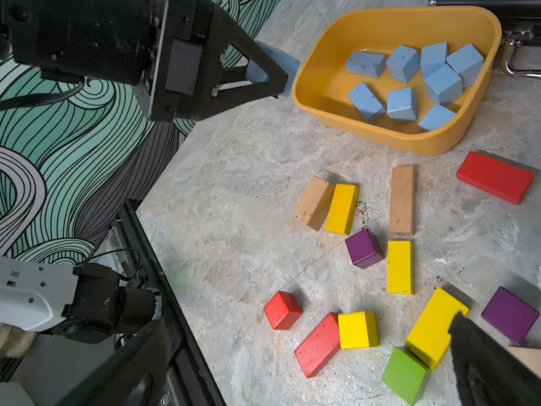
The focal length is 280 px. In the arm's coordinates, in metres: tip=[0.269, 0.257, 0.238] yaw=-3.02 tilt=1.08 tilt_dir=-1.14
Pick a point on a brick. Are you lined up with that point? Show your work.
Brick: pixel (490, 174)
Going straight down, the gripper lands at: (422, 349)
Error right in the picture ≈ 0.096 m
Error up in the picture ≈ 0.141 m
Picture right, in the arm's axes = (cos(yaw), sin(yaw)) = (cos(-3.02), sin(-3.02)) = (-0.993, -0.121)
Picture up, in the arm's axes = (-sin(yaw), cos(yaw)) = (0.121, -0.993)
Move = error right × picture right + error up × picture up = 0.096 × (-0.993, -0.121) + 0.141 × (0.121, -0.993) = (-0.078, -0.152) m
New position = tip + move = (0.269, 0.257) + (-0.078, -0.152) = (0.191, 0.105) m
Distance to move = √((-0.078)² + (-0.152)²) = 0.171 m
Lined up (within 0.02 m)? 0.171 ≥ 0.02, so no
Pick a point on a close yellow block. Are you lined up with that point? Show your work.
Close yellow block: pixel (344, 199)
Going straight down, the gripper lands at: (422, 349)
Error right in the picture ≈ -0.062 m
Error up in the picture ≈ 0.154 m
Picture right, in the arm's axes = (cos(yaw), sin(yaw)) = (cos(-3.02), sin(-3.02)) = (-0.993, -0.121)
Picture up, in the arm's axes = (-sin(yaw), cos(yaw)) = (0.121, -0.993)
Move = error right × picture right + error up × picture up = -0.062 × (-0.993, -0.121) + 0.154 × (0.121, -0.993) = (0.080, -0.145) m
New position = tip + move = (0.269, 0.257) + (0.080, -0.145) = (0.349, 0.112) m
Distance to move = √(0.080² + (-0.145)²) = 0.166 m
Lined up (within 0.02 m)? 0.166 ≥ 0.02, so no
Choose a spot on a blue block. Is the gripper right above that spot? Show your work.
Blue block: pixel (403, 62)
Going straight down, the gripper lands at: (422, 349)
Error right in the picture ≈ 0.043 m (measured parallel to the ground, though from here the point appears left of the landing spot)
Error up in the picture ≈ 0.303 m
Picture right, in the arm's axes = (cos(yaw), sin(yaw)) = (cos(-3.02), sin(-3.02)) = (-0.993, -0.121)
Picture up, in the arm's axes = (-sin(yaw), cos(yaw)) = (0.121, -0.993)
Move = error right × picture right + error up × picture up = 0.043 × (-0.993, -0.121) + 0.303 × (0.121, -0.993) = (-0.006, -0.306) m
New position = tip + move = (0.269, 0.257) + (-0.006, -0.306) = (0.263, -0.049) m
Distance to move = √((-0.006)² + (-0.306)²) = 0.306 m
Lined up (within 0.02 m)? 0.306 ≥ 0.02, so no
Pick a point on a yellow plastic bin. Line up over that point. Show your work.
Yellow plastic bin: pixel (378, 30)
Going straight down, the gripper lands at: (422, 349)
Error right in the picture ≈ 0.020 m (measured parallel to the ground, though from here the point appears left of the landing spot)
Error up in the picture ≈ 0.375 m
Picture right, in the arm's axes = (cos(yaw), sin(yaw)) = (cos(-3.02), sin(-3.02)) = (-0.993, -0.121)
Picture up, in the arm's axes = (-sin(yaw), cos(yaw)) = (0.121, -0.993)
Move = error right × picture right + error up × picture up = 0.020 × (-0.993, -0.121) + 0.375 × (0.121, -0.993) = (0.026, -0.375) m
New position = tip + move = (0.269, 0.257) + (0.026, -0.375) = (0.295, -0.118) m
Distance to move = √(0.026² + (-0.375)²) = 0.376 m
Already lined up (within 0.02 m)? 0.376 ≥ 0.02, so no
